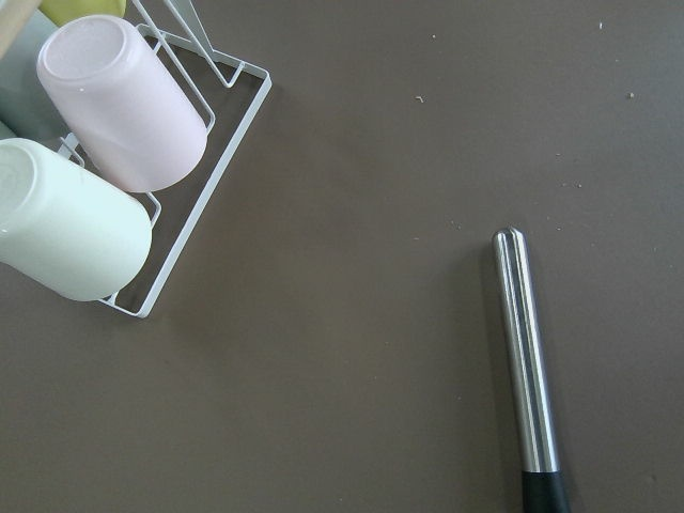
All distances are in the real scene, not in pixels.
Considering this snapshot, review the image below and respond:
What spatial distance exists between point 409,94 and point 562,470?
0.315 meters

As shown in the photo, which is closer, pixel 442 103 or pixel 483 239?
pixel 483 239

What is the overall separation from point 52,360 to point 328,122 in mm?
289

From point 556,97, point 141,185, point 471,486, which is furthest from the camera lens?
point 556,97

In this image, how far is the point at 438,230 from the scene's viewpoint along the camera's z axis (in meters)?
0.395

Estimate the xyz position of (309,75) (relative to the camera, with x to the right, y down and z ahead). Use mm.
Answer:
(-29, -161, 434)

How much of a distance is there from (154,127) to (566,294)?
311 millimetres

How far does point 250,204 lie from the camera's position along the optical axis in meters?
0.406

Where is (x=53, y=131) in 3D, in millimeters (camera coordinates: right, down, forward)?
(-193, -85, 332)

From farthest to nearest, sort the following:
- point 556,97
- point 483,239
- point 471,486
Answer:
point 556,97 → point 483,239 → point 471,486

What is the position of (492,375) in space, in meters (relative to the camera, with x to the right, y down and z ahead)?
(0.110, 0.086, 0.366)

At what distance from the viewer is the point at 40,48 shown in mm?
288

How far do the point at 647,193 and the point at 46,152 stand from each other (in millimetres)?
418

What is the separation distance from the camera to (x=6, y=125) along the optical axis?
0.315 meters

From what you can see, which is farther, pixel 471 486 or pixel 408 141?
pixel 408 141

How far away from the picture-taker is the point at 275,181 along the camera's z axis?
1.346 ft

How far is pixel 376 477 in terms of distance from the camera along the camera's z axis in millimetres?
351

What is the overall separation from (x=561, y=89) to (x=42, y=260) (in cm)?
40.6

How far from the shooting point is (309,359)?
14.71 inches

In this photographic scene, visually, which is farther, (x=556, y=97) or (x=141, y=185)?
(x=556, y=97)

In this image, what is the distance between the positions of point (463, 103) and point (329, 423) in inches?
11.12

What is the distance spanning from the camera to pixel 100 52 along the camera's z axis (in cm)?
25.8

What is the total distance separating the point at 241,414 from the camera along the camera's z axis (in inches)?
14.39
